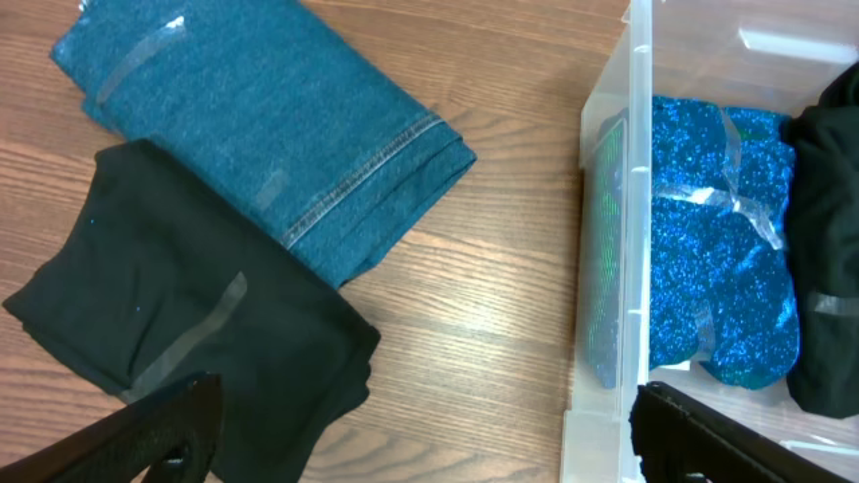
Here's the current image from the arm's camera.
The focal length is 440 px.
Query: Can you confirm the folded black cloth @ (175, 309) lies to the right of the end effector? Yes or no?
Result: no
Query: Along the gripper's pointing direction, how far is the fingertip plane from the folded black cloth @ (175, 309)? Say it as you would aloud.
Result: seven inches
